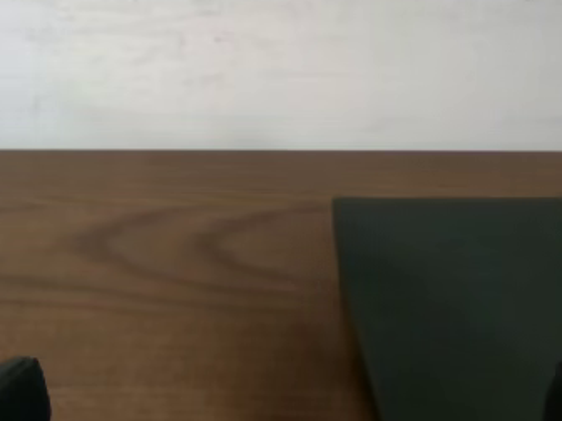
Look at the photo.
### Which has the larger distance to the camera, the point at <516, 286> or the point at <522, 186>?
the point at <522, 186>

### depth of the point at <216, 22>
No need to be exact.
421 mm

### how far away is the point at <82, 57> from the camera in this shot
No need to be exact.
440 mm

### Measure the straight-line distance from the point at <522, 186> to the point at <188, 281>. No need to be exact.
291 mm

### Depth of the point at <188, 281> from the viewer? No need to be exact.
385 mm

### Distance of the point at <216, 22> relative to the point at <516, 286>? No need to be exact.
301 mm

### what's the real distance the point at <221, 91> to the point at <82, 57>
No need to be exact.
115 mm

